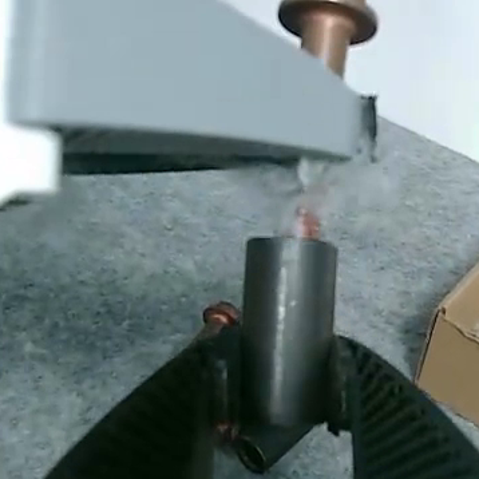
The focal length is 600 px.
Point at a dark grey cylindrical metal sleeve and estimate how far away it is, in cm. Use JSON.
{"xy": [289, 286], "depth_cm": 10.5}
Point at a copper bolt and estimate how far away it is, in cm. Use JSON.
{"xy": [327, 12], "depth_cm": 12.8}
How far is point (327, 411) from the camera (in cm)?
11.2
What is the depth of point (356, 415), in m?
0.102
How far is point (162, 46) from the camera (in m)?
0.075
